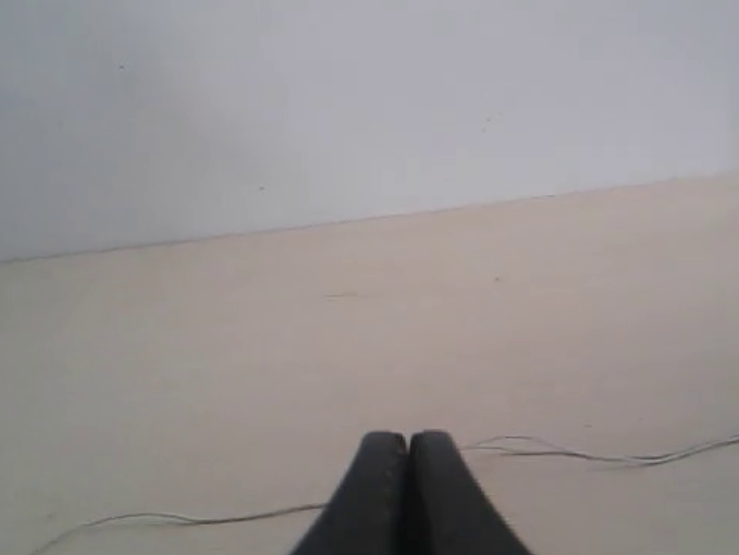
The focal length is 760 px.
- What's the distance to the spot at (197, 174) from the camera position?
- Roughly 678 mm
- What's the distance from my viewpoint to the spot at (255, 188)?
- Roughly 683 mm
- How far away from the viewer does the spot at (343, 146) sit?
- Roughly 664 mm
